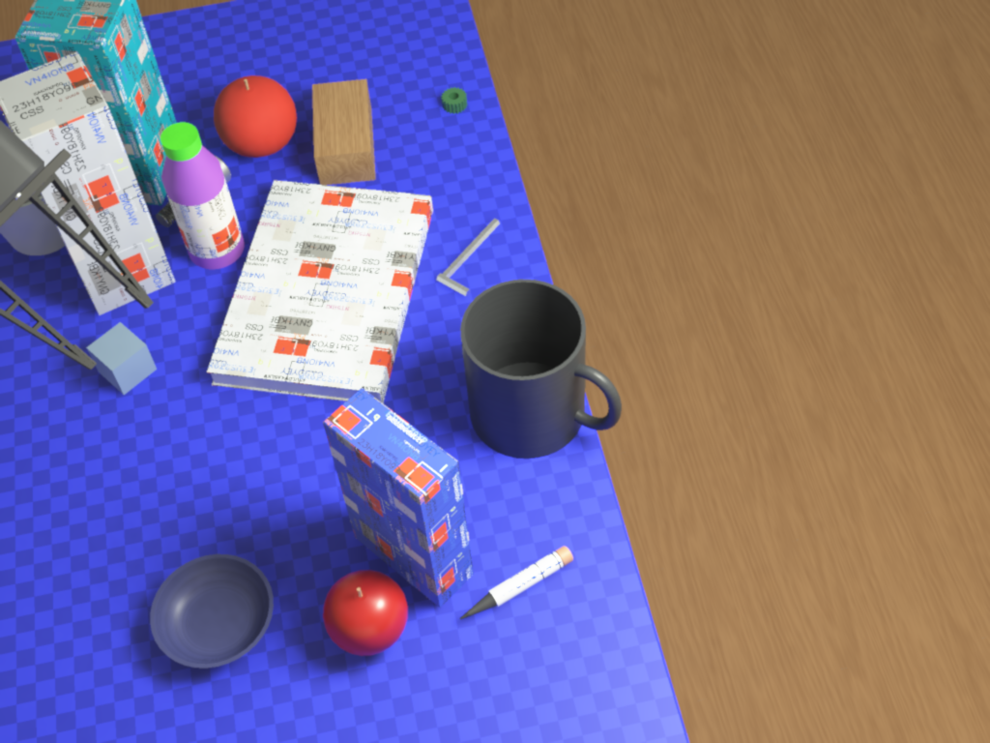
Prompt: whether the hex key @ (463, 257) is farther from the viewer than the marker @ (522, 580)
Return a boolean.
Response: True

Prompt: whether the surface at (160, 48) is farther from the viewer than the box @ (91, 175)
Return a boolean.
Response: True

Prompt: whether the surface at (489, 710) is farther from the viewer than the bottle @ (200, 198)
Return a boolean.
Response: False

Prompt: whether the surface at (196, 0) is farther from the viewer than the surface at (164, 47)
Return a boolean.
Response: True

